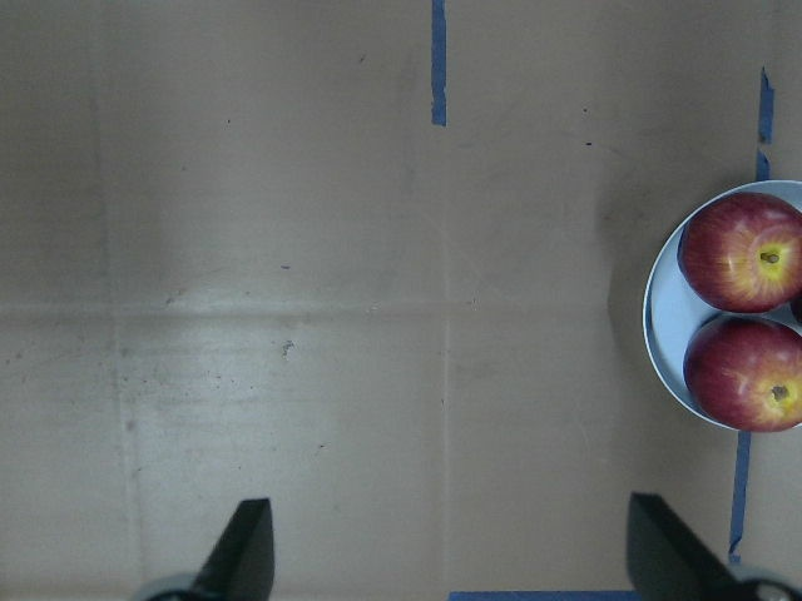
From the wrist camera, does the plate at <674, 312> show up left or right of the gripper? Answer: right
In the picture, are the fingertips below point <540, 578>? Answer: no
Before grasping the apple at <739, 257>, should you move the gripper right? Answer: yes
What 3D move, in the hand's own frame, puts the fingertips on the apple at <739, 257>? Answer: right 0.196 m, then up 0.062 m, then forward 0.210 m
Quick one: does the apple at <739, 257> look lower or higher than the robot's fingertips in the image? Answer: higher
